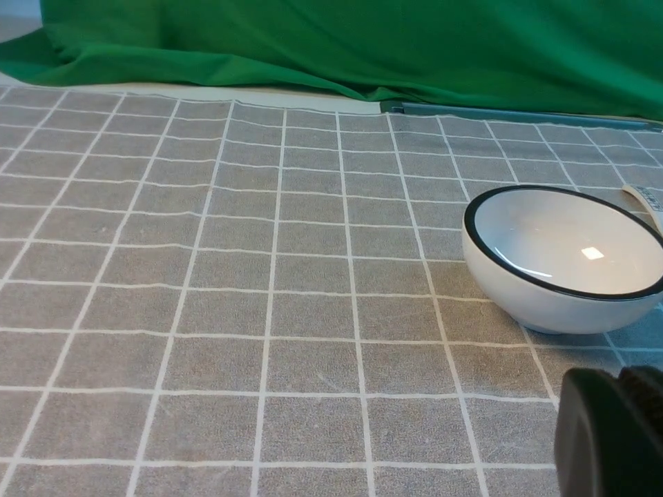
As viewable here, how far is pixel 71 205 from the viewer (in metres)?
0.413

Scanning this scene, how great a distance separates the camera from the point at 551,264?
359 millimetres

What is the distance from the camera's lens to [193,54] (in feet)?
1.927

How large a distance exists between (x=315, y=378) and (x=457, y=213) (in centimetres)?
19.6

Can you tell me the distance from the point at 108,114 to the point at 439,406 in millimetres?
381

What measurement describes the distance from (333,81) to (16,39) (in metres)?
0.308

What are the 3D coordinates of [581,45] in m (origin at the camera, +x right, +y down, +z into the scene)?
(0.243, -0.199, 0.601)

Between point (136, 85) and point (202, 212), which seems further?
point (136, 85)

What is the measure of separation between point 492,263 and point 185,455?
0.167 metres

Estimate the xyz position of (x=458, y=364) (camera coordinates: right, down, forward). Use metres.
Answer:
(0.066, 0.060, 0.317)

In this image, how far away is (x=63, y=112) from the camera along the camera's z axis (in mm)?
525

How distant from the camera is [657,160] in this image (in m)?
0.551

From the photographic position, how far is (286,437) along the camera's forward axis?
0.895 ft

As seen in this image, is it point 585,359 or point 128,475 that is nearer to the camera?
point 128,475

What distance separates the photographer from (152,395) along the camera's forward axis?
0.287 m

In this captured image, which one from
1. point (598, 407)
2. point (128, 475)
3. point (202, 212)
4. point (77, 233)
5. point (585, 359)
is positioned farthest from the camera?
point (202, 212)

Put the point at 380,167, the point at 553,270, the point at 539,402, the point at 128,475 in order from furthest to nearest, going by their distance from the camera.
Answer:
the point at 380,167
the point at 553,270
the point at 539,402
the point at 128,475

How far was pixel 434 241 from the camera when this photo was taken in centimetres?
41.3

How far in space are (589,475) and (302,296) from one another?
0.868 feet

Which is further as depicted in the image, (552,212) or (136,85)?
(136,85)

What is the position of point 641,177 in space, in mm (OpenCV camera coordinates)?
(264, -61, 519)

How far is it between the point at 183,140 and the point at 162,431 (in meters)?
0.288

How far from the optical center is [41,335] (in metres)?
0.314
